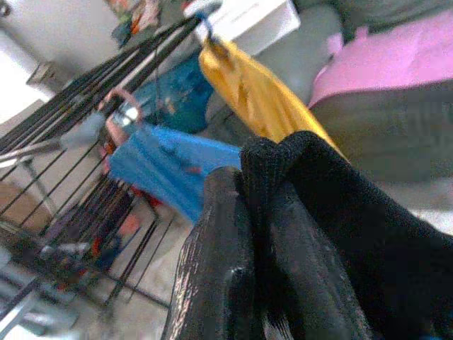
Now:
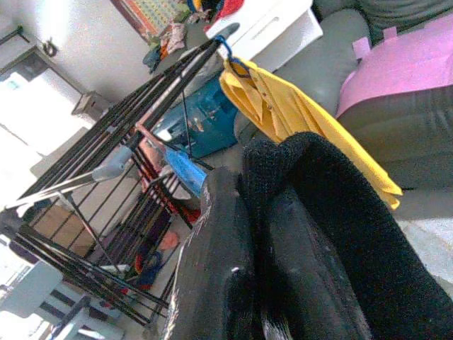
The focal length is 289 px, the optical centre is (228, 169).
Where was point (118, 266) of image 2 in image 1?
[78, 245]
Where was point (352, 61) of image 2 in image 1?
[325, 55]
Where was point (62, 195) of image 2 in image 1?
[21, 163]
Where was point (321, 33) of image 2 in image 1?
[299, 24]
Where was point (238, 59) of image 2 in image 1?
[218, 39]
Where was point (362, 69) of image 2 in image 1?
[334, 64]
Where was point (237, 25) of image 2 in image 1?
[219, 4]
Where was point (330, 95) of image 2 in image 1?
[303, 85]
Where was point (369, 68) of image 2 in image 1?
[341, 64]
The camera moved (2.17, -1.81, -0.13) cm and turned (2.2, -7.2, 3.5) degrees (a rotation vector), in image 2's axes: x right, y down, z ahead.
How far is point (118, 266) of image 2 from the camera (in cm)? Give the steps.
Match in image 1: (78, 245)
Lens distortion: small
Corrected for the turn = (78, 245) rotated by (-2.2, 7.2, -3.5) degrees = (125, 260)
Disparity in x = 125 - 118 = 7 px, too small to triangulate
Depth by eye ≈ 95.3 cm
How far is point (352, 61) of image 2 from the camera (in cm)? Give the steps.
Match in image 1: (325, 55)
Lens distortion: small
Corrected for the turn = (325, 55) rotated by (-2.2, 7.2, -3.5) degrees = (358, 55)
Disparity in x = 358 - 352 = 6 px, too small to triangulate
Depth by eye ≈ 98.7 cm
